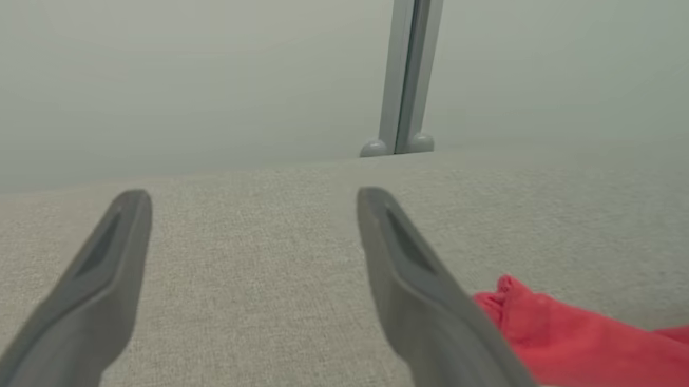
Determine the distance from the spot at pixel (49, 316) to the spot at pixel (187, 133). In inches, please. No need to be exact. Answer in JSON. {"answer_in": 24}
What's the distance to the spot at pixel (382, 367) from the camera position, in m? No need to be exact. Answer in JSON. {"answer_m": 0.24}
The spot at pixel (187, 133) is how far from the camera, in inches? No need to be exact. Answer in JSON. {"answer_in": 26}
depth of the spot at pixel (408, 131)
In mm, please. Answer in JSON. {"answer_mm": 789}
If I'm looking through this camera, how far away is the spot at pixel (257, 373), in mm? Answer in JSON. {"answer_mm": 226}
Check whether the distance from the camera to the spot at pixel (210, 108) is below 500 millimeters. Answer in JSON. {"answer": false}
